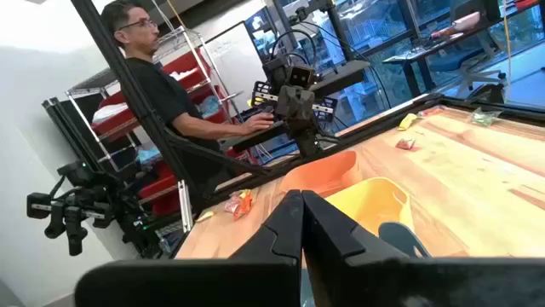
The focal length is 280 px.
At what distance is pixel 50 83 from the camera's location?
5.786 ft

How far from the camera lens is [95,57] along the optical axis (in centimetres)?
210.3

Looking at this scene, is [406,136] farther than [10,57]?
No

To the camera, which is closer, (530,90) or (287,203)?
(287,203)

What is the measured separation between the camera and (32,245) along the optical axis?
173.0 centimetres

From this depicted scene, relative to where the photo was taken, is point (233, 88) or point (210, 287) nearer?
point (210, 287)

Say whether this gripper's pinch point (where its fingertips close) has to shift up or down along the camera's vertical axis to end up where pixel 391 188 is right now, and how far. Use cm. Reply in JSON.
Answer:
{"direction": "down", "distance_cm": 2.8}

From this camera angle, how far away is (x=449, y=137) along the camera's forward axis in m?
0.551

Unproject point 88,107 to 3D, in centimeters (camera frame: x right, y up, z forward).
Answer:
(-127.2, 31.3, 184.2)

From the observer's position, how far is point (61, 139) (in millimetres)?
1711

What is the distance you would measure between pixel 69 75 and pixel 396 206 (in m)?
2.278

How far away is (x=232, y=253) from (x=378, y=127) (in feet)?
1.670

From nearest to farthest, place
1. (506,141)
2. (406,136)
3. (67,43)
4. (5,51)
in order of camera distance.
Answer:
1. (506,141)
2. (406,136)
3. (5,51)
4. (67,43)

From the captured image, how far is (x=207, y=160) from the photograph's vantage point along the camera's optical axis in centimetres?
92.7

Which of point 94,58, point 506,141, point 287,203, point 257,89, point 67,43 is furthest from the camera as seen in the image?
point 94,58

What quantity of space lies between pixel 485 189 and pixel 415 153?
19.0cm

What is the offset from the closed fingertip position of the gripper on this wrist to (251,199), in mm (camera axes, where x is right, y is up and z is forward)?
(-75, -96, 590)

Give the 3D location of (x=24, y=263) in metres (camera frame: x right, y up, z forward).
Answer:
(-1.629, -0.703, 1.764)

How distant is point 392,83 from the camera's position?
319.1 cm

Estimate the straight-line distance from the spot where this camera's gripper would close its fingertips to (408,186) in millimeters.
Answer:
410

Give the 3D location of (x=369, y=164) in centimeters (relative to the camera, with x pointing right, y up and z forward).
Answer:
(20.1, -2.1, 60.5)

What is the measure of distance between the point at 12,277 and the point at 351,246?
257.9 cm

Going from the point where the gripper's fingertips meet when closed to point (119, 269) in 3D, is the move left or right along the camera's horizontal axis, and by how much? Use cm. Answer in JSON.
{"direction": "left", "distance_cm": 3.1}

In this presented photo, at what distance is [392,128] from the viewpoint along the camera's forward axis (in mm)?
747

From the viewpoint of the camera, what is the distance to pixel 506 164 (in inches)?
15.77

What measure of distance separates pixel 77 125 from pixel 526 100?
11.931ft

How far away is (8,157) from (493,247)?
2196 millimetres
